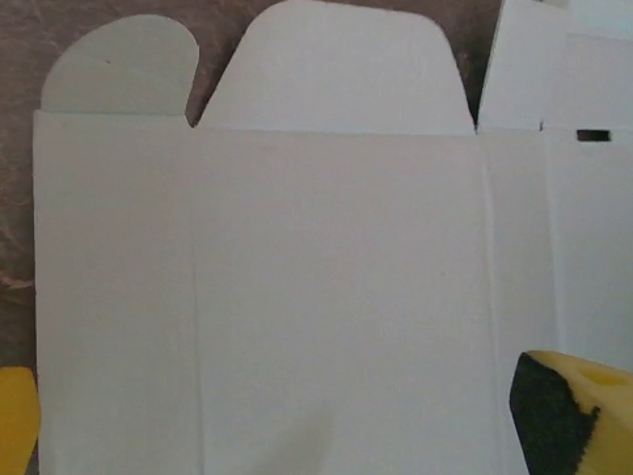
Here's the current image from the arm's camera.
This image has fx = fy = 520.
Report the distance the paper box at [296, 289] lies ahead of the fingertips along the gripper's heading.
5.5 cm
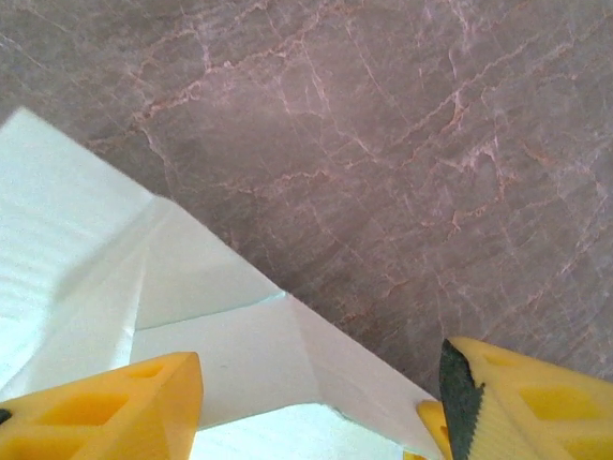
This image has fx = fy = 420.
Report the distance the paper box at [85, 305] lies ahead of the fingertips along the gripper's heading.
4.7 cm
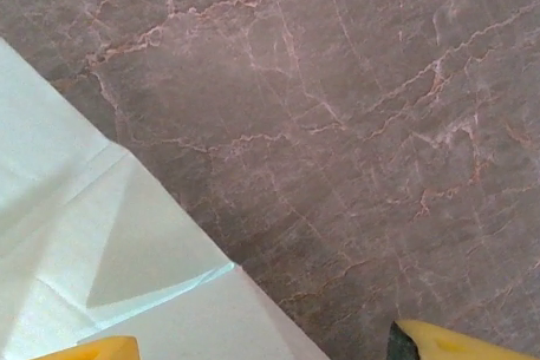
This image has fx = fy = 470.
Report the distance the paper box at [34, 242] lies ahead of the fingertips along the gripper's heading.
5.5 cm
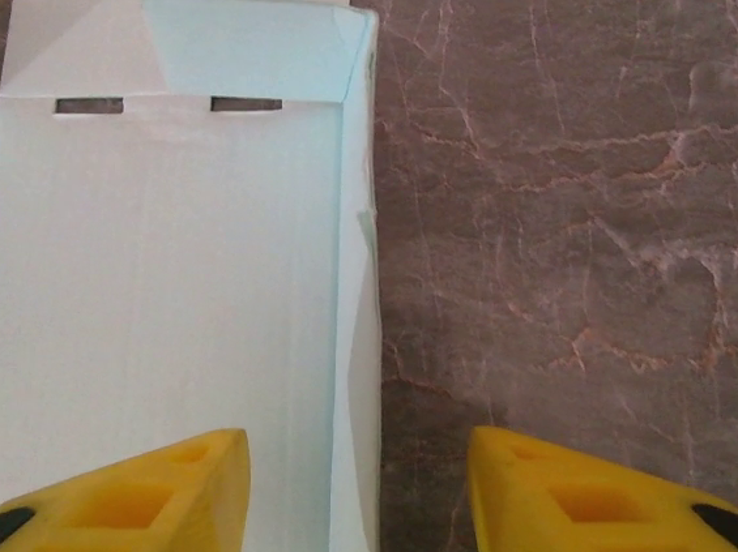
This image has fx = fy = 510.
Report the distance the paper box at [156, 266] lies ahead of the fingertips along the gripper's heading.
4.9 cm
